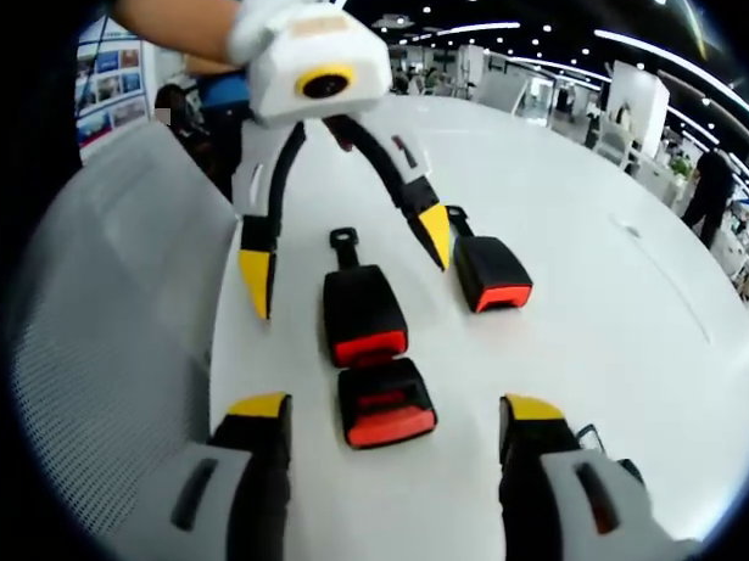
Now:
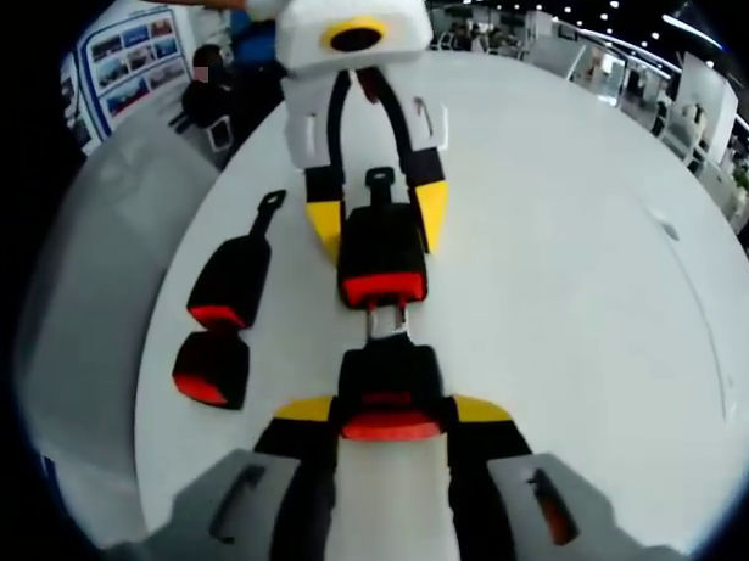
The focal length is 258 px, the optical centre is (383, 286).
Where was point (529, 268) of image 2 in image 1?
[568, 274]
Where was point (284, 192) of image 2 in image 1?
[352, 230]
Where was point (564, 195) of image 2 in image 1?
[563, 221]
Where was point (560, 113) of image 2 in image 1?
[527, 151]
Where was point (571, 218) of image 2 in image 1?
[574, 237]
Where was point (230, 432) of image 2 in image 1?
[422, 466]
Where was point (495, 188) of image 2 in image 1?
[522, 222]
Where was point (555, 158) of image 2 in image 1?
[545, 193]
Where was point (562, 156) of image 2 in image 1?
[547, 190]
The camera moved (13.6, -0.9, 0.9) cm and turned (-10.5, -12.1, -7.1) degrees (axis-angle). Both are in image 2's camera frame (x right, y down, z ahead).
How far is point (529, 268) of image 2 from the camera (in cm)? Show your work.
In image 1: (568, 274)
Lens distortion: too large to triangulate
Depth by eye ~ 16.5 cm
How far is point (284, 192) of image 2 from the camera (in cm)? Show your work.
In image 1: (352, 230)
Lens distortion: too large to triangulate
Depth by eye ~ 24.2 cm
